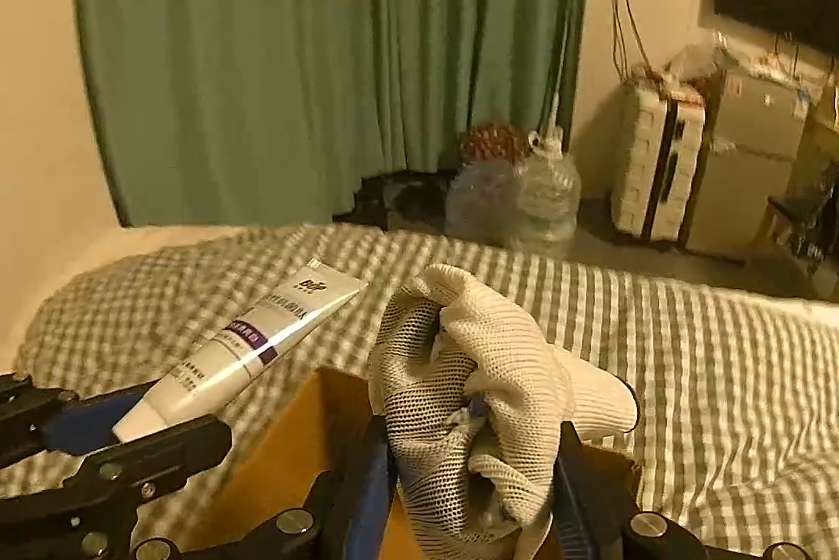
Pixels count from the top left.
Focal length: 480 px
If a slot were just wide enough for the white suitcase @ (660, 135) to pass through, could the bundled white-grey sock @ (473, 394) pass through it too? Yes.
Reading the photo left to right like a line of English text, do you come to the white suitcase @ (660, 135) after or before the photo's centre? After.
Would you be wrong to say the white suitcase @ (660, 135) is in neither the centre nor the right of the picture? Yes.
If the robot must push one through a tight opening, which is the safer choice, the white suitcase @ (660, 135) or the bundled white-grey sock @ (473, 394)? The bundled white-grey sock.
